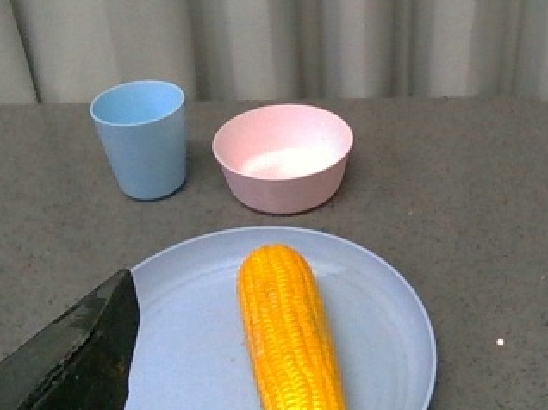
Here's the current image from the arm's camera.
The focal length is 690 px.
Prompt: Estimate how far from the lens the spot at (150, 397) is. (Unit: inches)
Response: Somewhere near 16.9 inches.

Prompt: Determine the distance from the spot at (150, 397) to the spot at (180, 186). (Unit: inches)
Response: The distance is about 9.0 inches.

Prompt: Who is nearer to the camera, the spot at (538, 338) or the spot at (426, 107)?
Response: That would be the spot at (538, 338).

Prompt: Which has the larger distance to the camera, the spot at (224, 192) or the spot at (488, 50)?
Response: It would be the spot at (488, 50).

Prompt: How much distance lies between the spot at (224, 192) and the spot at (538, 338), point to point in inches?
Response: It comes to 11.3 inches.

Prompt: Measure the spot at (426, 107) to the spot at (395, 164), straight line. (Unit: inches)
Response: It comes to 4.7 inches.

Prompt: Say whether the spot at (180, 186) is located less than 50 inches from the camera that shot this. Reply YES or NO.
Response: YES.

